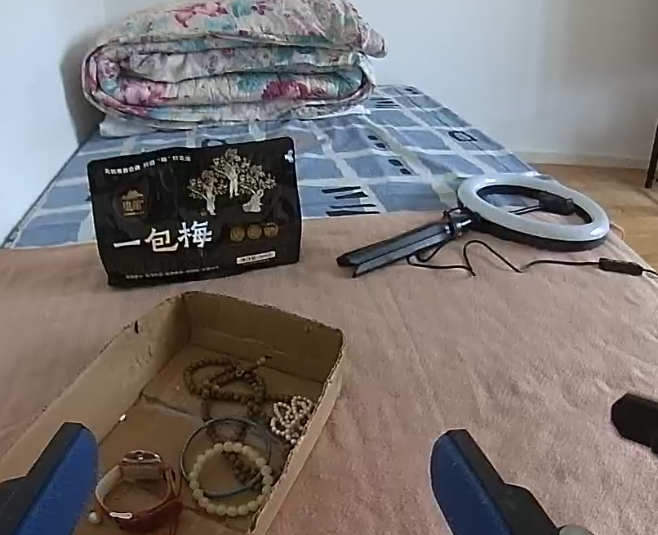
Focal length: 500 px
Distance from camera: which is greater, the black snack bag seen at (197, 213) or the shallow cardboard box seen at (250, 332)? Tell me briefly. The black snack bag.
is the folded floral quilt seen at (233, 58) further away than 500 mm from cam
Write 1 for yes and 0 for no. 1
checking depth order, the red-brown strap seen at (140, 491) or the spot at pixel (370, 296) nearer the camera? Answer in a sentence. The red-brown strap seen at (140, 491) sits closer.
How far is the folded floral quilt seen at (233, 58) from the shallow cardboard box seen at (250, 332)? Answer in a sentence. That's roughly 903 mm.
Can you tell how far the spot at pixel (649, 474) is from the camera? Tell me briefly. 340 mm, roughly.
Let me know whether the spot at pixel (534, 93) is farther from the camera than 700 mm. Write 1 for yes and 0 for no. 1
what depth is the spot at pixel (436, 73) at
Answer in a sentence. It's 1719 mm away.
